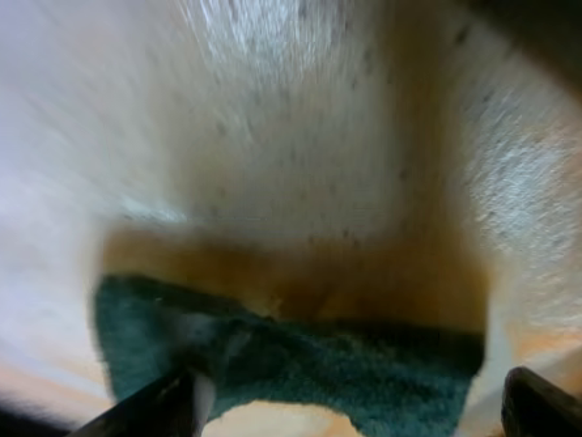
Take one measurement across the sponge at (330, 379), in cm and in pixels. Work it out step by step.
Physical size ≈ 9.4 cm
Endpoints: (98, 339), (463, 403)
Size in pixels = √((463 − 98)² + (403 − 339)²) = 371 px
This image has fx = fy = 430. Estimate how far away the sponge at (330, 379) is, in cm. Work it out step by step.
Depth = focal length × physical size ÷ size in pixels = 430 × 9.4 ÷ 371 = 10.9 cm
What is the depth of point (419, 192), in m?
0.093
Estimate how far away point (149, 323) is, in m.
0.105
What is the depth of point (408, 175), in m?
0.091
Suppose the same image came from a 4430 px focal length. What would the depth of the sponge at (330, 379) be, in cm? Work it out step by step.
Depth = focal length × physical size ÷ size in pixels = 4430 × 9.4 ÷ 371 = 112.2 cm
